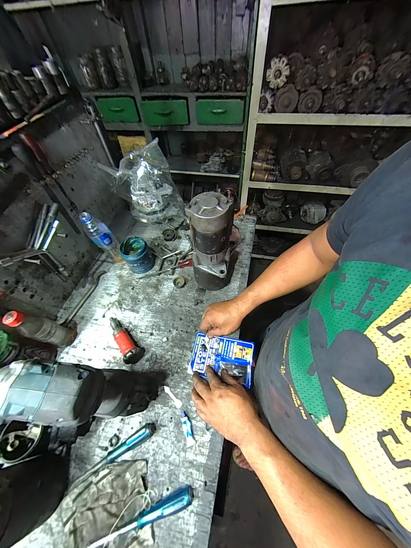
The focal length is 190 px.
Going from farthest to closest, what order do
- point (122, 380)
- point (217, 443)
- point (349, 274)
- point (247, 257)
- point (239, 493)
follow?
point (239, 493), point (247, 257), point (217, 443), point (122, 380), point (349, 274)

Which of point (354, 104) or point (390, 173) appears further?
point (354, 104)

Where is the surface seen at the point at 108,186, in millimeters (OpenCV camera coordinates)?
(-368, -333, 721)

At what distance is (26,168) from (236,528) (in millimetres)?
1654

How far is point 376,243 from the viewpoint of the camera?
0.648ft

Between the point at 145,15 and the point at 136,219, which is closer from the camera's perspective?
the point at 136,219

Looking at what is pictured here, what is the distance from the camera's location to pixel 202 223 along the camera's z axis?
373 millimetres

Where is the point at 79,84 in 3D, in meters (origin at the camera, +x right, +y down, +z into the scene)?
(-0.821, -1.234, 1.240)

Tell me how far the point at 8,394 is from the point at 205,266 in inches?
16.64

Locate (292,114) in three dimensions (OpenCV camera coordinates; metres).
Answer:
(0.391, -0.722, 0.859)

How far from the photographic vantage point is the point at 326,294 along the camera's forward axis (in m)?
0.250

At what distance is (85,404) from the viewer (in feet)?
0.695

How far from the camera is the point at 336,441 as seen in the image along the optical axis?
0.211m

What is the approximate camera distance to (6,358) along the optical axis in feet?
1.411

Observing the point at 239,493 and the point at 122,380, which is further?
the point at 239,493

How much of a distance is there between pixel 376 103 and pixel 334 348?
1068 millimetres

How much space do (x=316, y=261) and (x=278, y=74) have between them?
0.875 metres

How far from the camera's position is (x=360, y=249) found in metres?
0.215

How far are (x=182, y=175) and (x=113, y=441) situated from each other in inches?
65.51

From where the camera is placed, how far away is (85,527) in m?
0.364

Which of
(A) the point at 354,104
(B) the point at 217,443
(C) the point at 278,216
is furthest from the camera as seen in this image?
(C) the point at 278,216

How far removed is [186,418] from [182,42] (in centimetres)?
185.9

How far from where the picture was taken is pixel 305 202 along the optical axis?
1392 millimetres
